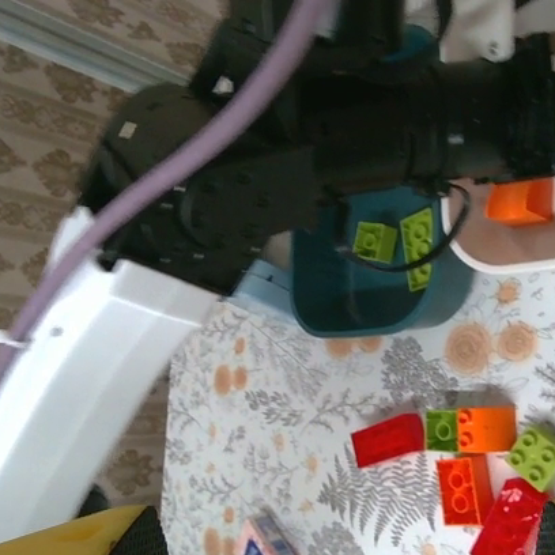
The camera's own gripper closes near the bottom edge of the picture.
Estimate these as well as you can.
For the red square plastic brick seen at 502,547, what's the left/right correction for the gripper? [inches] 4.2 in right
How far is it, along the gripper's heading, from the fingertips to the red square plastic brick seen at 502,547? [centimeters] 19.1 cm
